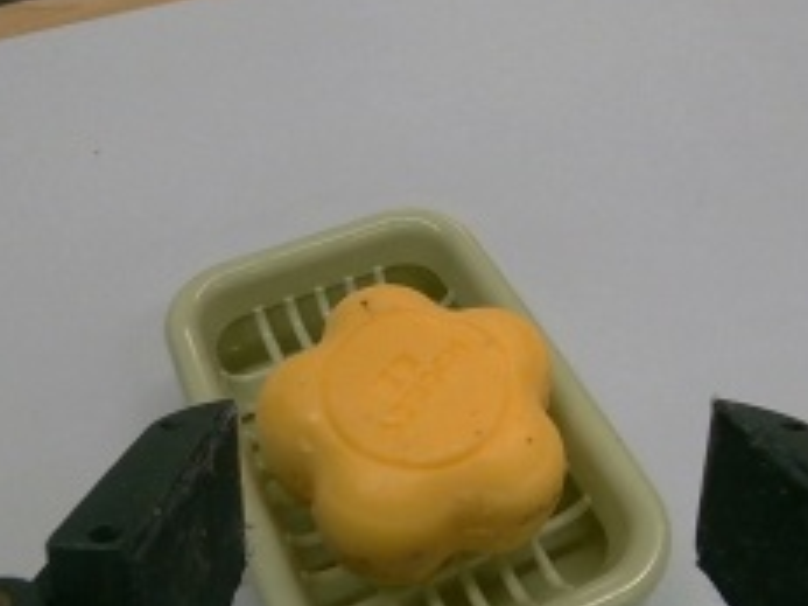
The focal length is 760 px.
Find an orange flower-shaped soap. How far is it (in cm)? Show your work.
Location: (414, 425)
Endpoints: (331, 319), (521, 544)
Size in the image = sqrt((521 - 331)**2 + (544 - 319)**2) = 294 px
True size ~ 6.1 cm
Distance from the camera = focal length * true size / size in the image = 760 * 6.1 / 294 = 15.8 cm
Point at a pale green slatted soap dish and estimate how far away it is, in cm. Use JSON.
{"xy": [613, 569], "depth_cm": 15.2}
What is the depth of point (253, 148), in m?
0.27
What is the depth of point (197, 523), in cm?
8.4
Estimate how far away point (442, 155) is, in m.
0.27
